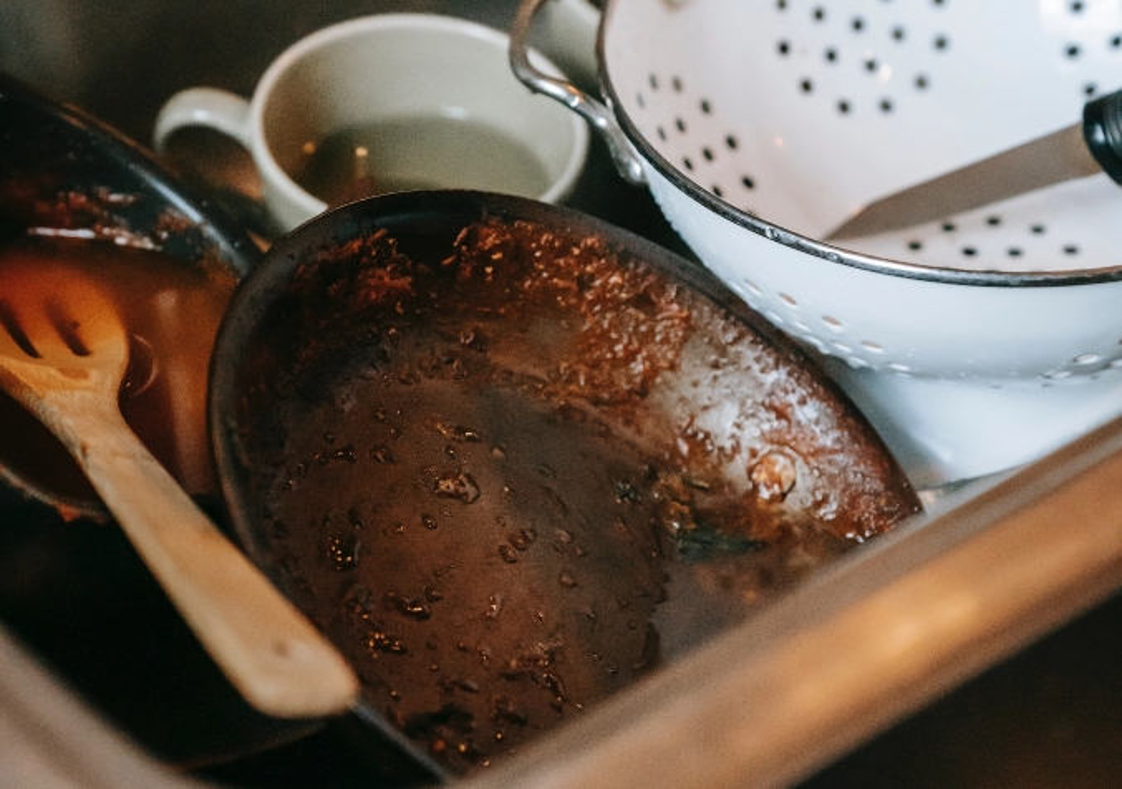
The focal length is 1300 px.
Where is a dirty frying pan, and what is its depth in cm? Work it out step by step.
Location: (522, 456)
Edges: (214, 396), (890, 526)
Size in the image = sqrt((890 - 214)^2 + (526 - 396)^2) = 688 px
Real size: about 19.9 cm
Distance from the camera = focal length * real size / size in the image = 1300 * 19.9 / 688 = 37.6 cm
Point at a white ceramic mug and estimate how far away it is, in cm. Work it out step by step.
Location: (396, 113)
Edges: (164, 106), (582, 123)
Size in the image = sqrt((582 - 164)^2 + (123 - 106)^2) = 418 px
Real size: about 15.7 cm
Distance from the camera = focal length * real size / size in the image = 1300 * 15.7 / 418 = 48.8 cm
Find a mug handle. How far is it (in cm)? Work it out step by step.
Location: (203, 115)
Edges: (156, 118), (247, 113)
Size in the image = sqrt((247 - 156)^2 + (118 - 113)^2) = 91 px
Real size: about 3.2 cm
Distance from the camera = focal length * real size / size in the image = 1300 * 3.2 / 91 = 45.7 cm
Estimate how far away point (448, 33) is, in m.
0.480
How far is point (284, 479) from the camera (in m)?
0.348
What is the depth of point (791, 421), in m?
0.381
